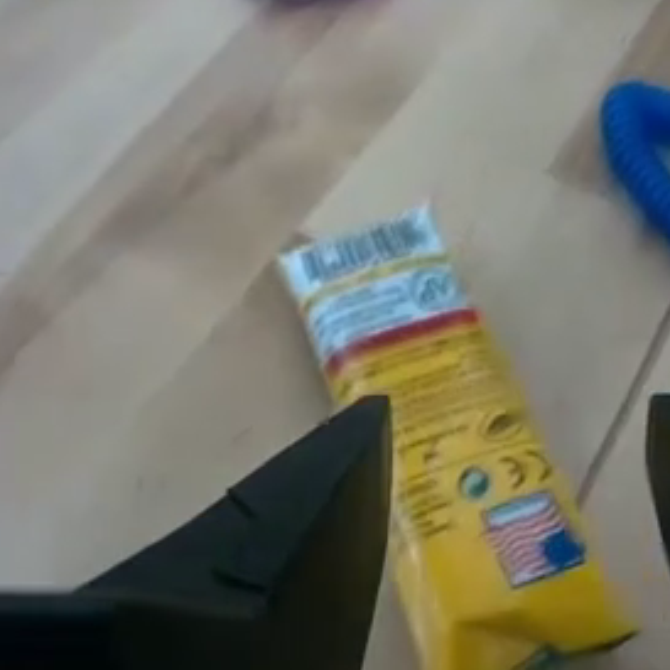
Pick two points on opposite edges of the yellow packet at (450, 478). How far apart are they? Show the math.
True span ≈ 8.7 cm
Edge pixels: (345, 233), (530, 664)
Span in the image = √((530 − 345)² + (664 − 233)²) = 469 px
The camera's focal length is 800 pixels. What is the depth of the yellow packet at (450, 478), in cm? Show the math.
Depth = focal length × true span ÷ span in the image = 800 × 8.7 ÷ 469 = 14.8 cm
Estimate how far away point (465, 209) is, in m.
0.189
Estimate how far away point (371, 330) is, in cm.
15.0
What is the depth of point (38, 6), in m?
0.238
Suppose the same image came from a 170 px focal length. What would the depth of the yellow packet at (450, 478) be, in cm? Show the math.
Depth = focal length × true span ÷ span in the image = 170 × 8.7 ÷ 469 = 3.2 cm
